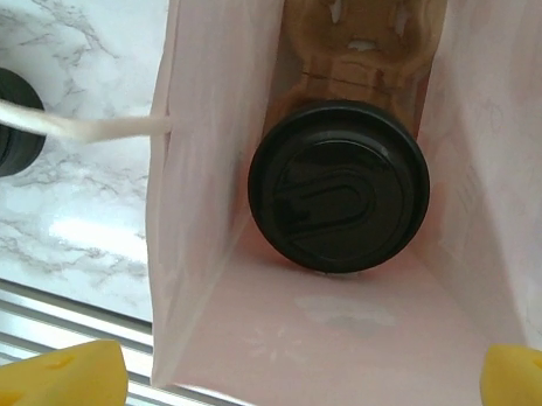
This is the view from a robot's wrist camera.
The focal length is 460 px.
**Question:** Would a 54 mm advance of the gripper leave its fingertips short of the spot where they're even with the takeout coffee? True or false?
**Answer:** True

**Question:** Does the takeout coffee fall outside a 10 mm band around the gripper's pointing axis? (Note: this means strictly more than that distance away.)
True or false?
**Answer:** True

